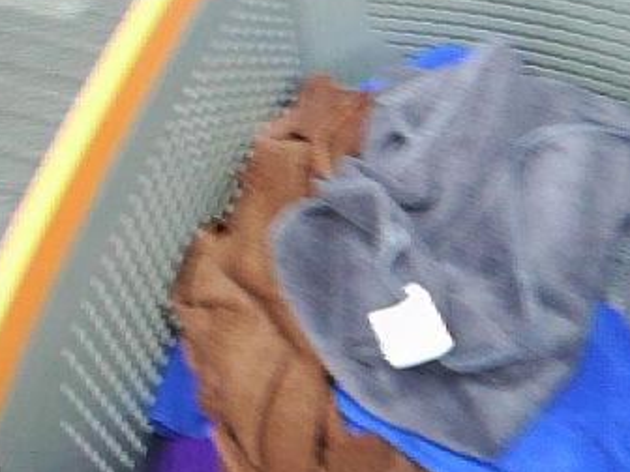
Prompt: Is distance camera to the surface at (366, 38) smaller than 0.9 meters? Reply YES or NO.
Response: YES

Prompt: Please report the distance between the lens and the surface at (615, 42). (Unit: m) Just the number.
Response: 0.499

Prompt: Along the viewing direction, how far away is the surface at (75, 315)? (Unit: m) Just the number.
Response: 0.358

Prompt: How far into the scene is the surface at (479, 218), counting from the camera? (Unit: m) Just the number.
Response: 0.433

